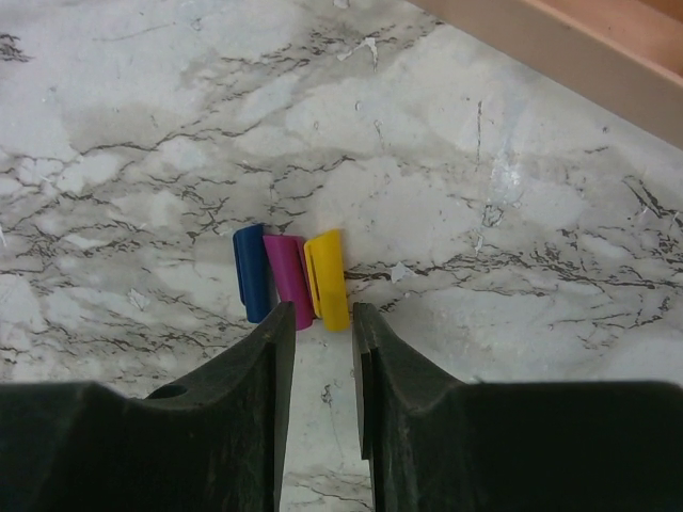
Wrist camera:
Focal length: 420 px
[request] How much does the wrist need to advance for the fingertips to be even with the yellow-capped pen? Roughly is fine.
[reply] 0.03 m
